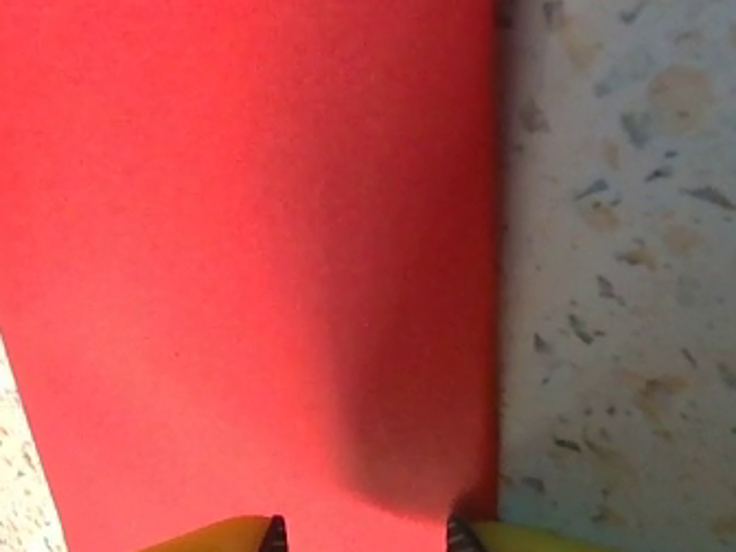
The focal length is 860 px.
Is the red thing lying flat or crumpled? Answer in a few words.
Lying flat
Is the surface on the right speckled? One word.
Yes
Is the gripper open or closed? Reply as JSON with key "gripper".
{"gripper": "open"}
What distance is the paper at [209, 99] from the camera at (centimetres)?
9.2 centimeters.
